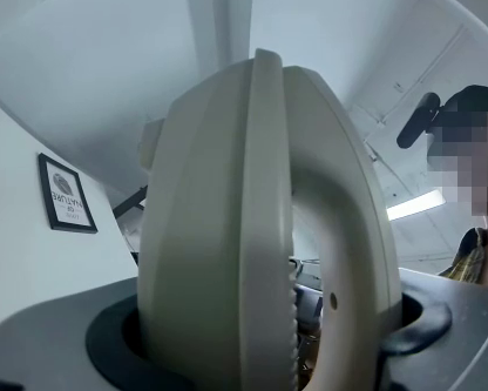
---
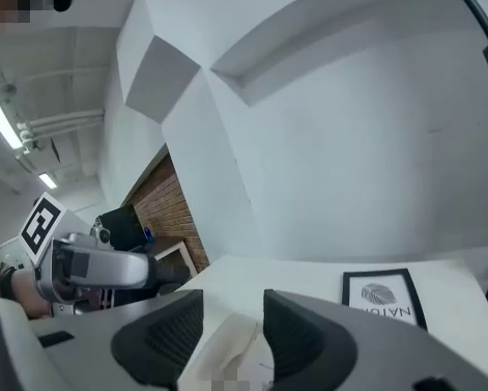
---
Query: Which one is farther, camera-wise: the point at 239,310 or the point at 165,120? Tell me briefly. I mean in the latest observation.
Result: The point at 165,120 is further.
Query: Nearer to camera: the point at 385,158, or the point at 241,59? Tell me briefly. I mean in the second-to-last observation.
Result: I'd say the point at 241,59.
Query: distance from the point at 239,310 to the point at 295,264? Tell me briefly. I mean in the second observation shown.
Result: 21.7 centimeters or so.
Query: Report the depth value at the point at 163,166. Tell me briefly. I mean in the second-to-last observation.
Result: I'd say 6.3 centimeters.
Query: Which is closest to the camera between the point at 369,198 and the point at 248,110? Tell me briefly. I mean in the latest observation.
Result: The point at 369,198.
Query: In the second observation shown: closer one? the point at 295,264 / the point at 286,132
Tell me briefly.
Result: The point at 295,264 is in front.
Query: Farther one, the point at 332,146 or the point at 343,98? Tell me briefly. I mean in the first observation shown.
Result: The point at 343,98 is deeper.
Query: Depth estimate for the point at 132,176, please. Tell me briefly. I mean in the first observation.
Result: I'd say 95.7 centimeters.
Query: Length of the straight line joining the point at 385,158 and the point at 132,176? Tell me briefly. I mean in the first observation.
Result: 246.6 centimeters
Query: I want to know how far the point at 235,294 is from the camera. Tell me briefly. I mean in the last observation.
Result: Approximately 39.0 centimeters.
